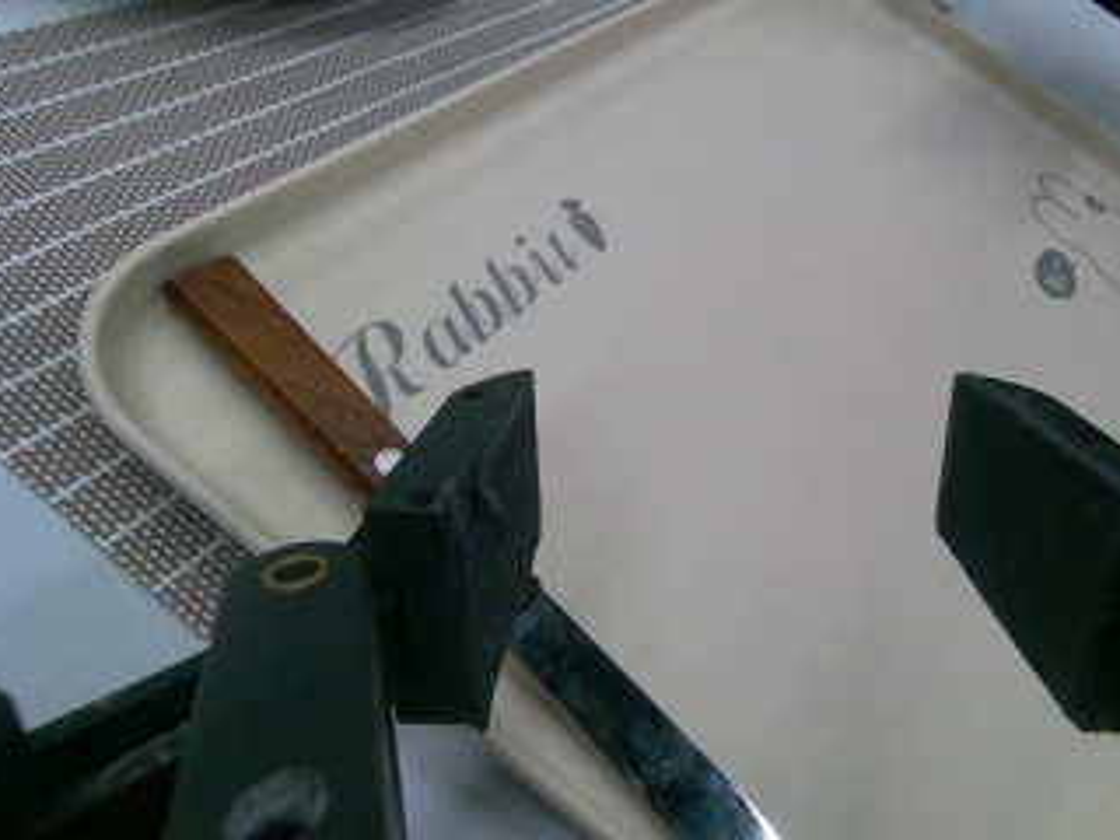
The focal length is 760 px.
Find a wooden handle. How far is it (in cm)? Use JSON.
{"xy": [218, 295], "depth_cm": 15.6}
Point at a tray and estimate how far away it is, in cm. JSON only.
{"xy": [761, 215], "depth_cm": 25.1}
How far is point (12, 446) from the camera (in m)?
0.140
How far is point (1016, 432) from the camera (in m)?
0.090
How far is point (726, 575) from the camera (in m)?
0.174
